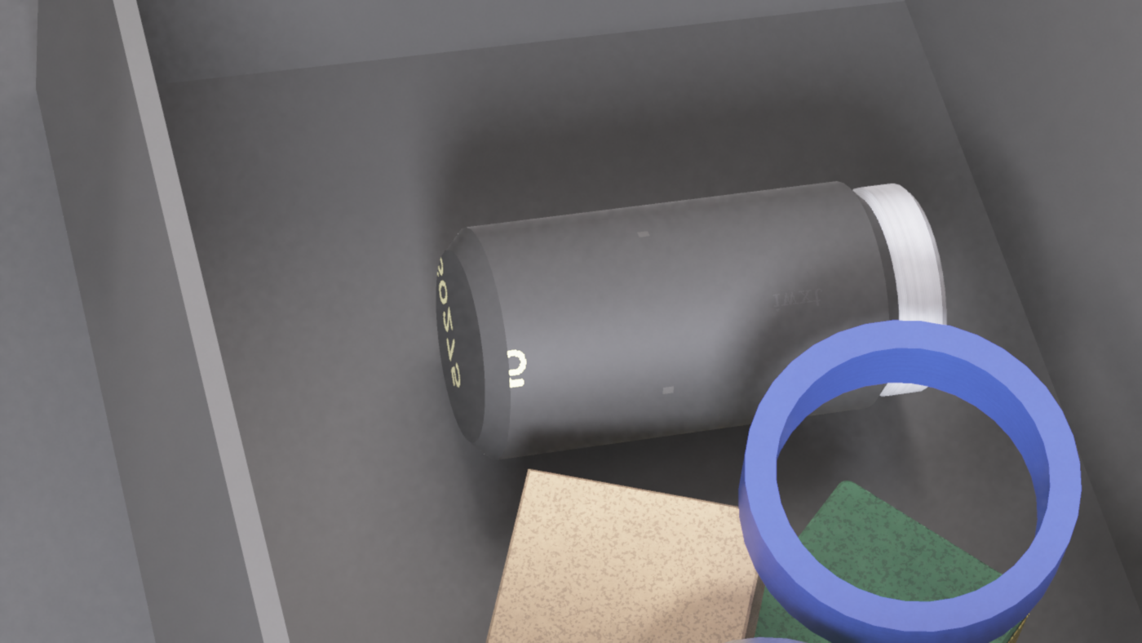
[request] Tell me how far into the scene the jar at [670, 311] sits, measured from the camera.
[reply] 107.9 centimetres
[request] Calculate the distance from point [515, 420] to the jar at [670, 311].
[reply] 5.5 centimetres
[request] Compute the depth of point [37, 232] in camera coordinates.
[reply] 114.9 centimetres
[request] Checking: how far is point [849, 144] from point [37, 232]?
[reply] 26.6 centimetres
